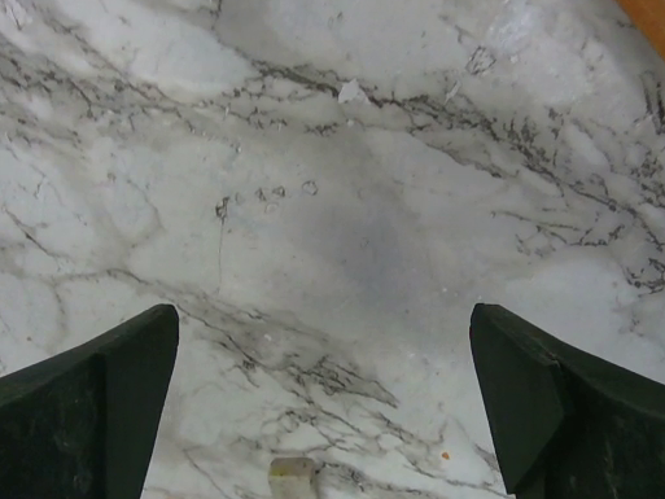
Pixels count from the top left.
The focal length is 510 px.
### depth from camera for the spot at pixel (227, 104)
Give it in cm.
18.2 cm

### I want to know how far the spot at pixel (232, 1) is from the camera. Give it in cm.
16.9 cm

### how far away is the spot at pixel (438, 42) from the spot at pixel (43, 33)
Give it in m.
0.140 m

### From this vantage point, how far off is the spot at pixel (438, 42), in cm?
16.2 cm

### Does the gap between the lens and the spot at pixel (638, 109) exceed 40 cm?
no

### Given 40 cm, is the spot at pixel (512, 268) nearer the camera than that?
yes

